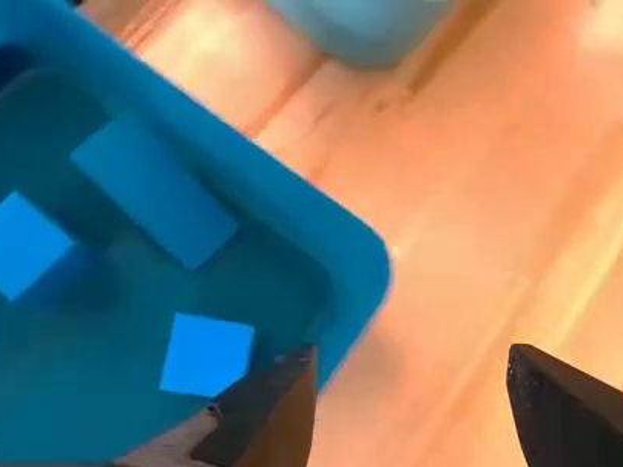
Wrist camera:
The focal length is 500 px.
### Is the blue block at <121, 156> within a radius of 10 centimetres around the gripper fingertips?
no

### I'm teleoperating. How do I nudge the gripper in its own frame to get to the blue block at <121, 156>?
11.2 centimetres left, then 3.5 centimetres up, then 10.5 centimetres forward

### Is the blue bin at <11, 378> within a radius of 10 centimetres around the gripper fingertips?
no

